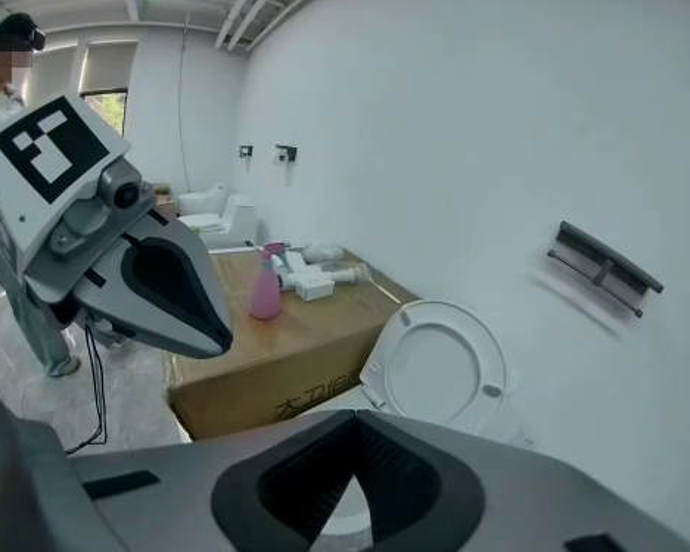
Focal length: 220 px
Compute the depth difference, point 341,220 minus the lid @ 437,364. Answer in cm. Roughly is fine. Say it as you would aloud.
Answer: Sixty-seven centimetres
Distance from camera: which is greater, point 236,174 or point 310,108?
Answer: Point 236,174
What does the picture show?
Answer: Gray robot grippers are in a white-walled room with a toilet whose seat is raised, next to a large cardboard box holding a pink spray bottle and other items.
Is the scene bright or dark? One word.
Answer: Bright
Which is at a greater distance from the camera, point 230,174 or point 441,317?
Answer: Point 230,174
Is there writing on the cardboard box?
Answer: Yes, dark characters on its side.
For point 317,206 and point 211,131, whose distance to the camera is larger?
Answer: Point 211,131
